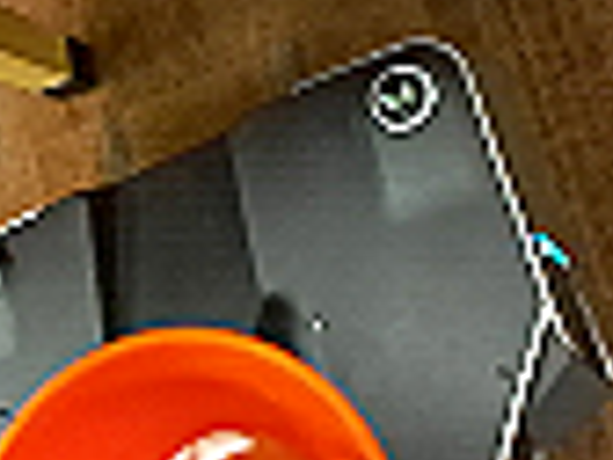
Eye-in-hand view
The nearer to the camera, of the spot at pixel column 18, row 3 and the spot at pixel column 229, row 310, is the spot at pixel column 229, row 310.
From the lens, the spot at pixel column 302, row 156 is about 0.587 m away.
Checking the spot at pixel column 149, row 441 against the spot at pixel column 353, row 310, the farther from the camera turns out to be the spot at pixel column 353, row 310.
